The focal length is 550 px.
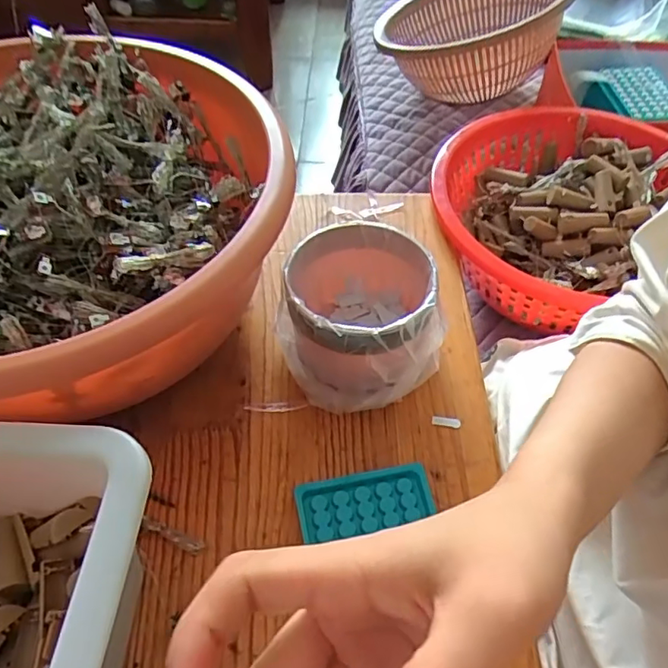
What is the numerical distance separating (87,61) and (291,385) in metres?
0.309

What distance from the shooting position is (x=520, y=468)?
20.6 cm

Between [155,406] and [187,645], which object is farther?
[155,406]

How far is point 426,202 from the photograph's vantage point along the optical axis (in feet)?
1.996

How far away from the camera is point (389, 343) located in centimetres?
39.2

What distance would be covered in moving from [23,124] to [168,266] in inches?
6.76

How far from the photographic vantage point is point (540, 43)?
0.773 meters

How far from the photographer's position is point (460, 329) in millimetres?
497

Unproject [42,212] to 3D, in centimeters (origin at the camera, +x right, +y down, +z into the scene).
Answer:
(-19.7, -8.2, 40.3)

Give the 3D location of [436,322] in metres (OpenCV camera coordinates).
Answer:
(0.078, -0.008, 0.416)

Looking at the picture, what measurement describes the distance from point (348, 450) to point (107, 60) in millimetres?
370

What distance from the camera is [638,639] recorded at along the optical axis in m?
0.289

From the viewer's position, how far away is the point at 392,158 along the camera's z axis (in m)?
0.826

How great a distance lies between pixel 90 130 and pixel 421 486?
0.352 m

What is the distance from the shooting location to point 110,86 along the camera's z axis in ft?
1.482

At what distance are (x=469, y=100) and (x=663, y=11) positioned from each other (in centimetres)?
39.8

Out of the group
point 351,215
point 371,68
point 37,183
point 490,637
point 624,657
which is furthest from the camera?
point 371,68

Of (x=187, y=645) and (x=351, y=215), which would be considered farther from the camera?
(x=351, y=215)

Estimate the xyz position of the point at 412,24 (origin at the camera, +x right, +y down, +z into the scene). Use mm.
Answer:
(137, -522, 970)

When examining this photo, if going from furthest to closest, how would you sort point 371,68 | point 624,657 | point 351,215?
point 371,68
point 351,215
point 624,657

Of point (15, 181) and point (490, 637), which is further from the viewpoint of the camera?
point (15, 181)

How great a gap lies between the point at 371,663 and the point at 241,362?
1.062 feet

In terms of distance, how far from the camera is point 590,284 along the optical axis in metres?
0.565
